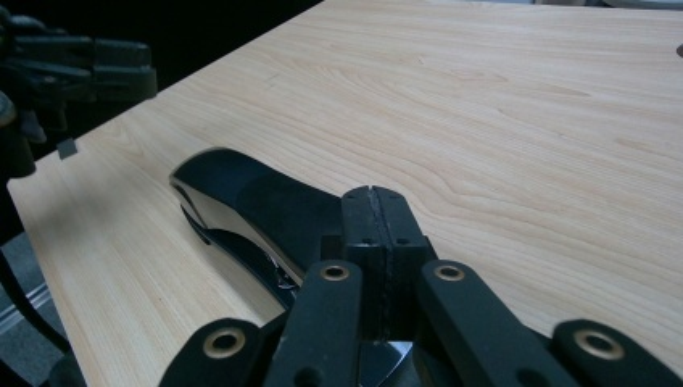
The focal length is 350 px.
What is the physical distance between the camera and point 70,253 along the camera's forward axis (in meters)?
0.297

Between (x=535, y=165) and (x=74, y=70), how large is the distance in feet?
1.117

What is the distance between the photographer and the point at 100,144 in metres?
0.435

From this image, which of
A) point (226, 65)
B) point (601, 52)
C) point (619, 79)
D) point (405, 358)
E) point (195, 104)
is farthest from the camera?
point (226, 65)

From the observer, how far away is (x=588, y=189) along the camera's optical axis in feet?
0.769

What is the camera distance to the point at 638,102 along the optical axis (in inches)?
11.17

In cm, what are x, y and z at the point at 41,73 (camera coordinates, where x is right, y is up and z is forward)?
(-20.1, 8.0, 23.3)

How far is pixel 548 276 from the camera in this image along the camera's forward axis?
198 millimetres

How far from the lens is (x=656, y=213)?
0.694 ft

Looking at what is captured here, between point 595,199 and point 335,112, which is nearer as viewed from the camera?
point 595,199

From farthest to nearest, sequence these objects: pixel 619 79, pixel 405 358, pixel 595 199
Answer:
pixel 619 79, pixel 595 199, pixel 405 358

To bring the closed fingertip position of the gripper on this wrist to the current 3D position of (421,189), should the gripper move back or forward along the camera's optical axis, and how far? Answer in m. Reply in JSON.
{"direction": "forward", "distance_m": 0.154}

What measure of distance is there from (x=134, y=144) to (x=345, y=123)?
26.0cm

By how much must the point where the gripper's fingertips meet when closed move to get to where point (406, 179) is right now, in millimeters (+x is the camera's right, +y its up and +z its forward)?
(43, 17, 165)

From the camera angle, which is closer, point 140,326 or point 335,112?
point 140,326

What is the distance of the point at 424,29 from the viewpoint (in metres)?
0.469

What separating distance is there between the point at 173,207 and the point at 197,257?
7.4 cm

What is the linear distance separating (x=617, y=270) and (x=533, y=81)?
209 millimetres

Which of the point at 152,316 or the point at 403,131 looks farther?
the point at 403,131

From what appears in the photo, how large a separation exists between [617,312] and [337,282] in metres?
0.186

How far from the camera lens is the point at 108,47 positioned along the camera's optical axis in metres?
0.288

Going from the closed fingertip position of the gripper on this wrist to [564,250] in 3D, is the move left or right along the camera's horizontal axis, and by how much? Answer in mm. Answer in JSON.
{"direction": "right", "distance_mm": 124}

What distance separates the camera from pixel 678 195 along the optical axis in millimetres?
216

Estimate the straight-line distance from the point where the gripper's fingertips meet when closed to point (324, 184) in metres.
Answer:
0.183

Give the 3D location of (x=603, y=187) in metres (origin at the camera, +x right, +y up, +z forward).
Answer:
(0.176, 0.004, 0.233)

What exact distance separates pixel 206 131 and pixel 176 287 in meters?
0.208

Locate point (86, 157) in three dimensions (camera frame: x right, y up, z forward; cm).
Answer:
(-30.6, 4.3, 41.7)
